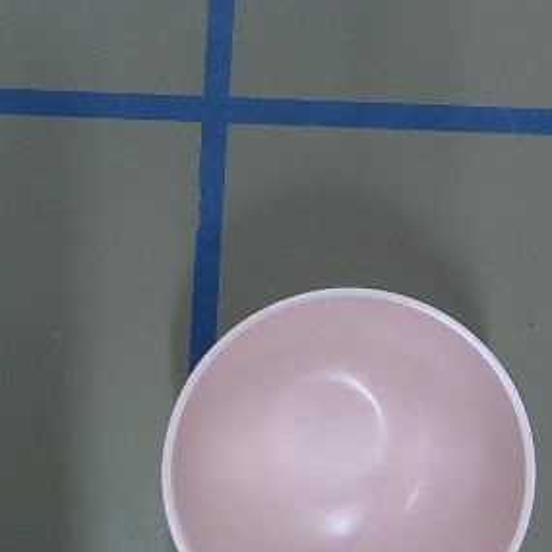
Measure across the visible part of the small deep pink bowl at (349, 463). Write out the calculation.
Real size: about 11.3 cm
Opposite edges: (163, 473), (533, 473)
Size in the image = 533 - 163 = 370 px
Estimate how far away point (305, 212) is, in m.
0.318
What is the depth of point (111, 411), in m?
0.319
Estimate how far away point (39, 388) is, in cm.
31.9
